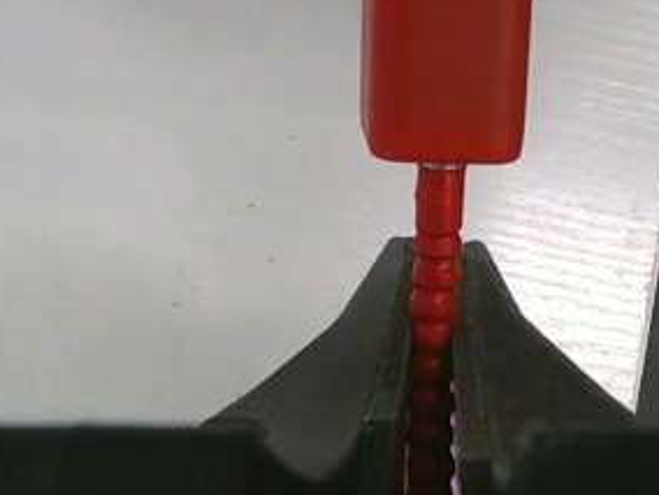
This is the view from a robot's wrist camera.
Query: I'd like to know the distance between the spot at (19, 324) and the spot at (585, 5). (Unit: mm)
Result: The segment joining the spot at (19, 324) and the spot at (585, 5) has a length of 170 millimeters.
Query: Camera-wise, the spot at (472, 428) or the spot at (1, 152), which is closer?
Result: Comparing the spot at (472, 428) and the spot at (1, 152), the smaller distance from the camera belongs to the spot at (472, 428).
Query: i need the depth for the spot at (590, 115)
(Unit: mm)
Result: From where the picture was taken, the spot at (590, 115) is about 229 millimeters away.
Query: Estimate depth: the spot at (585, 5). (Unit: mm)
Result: Along the camera's viewing axis, the spot at (585, 5) is 233 millimeters out.
